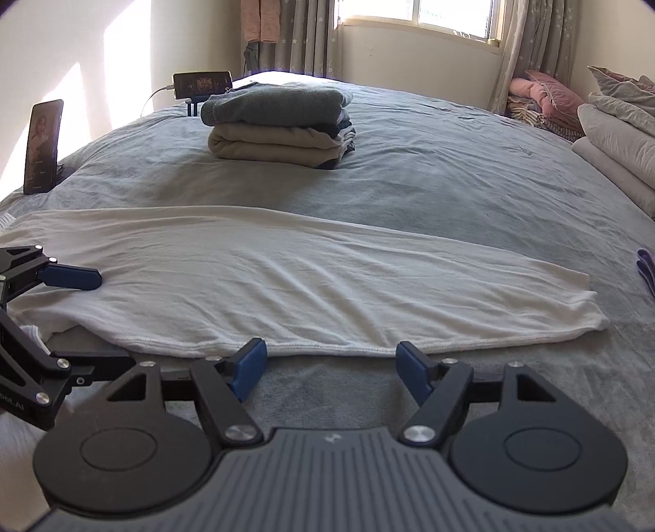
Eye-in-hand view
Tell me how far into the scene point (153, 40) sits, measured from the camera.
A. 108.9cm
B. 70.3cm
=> A
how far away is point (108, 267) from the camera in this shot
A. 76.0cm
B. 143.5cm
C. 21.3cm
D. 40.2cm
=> C
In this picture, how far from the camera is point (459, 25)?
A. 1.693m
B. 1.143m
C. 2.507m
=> A
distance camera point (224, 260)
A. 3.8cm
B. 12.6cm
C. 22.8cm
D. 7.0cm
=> C
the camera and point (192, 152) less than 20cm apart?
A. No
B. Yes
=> A
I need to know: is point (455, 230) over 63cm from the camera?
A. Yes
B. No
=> B
